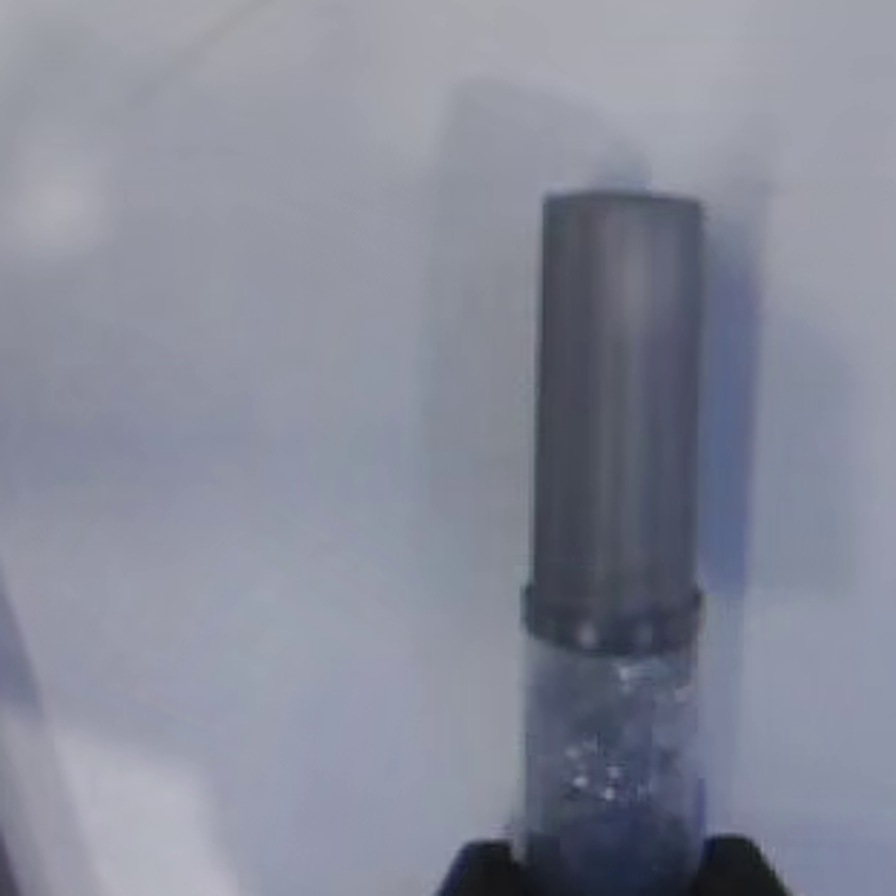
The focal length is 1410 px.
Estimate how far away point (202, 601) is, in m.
0.12
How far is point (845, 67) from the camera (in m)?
0.10
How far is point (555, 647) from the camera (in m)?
0.11
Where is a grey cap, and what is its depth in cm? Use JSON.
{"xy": [616, 590], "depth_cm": 10.6}
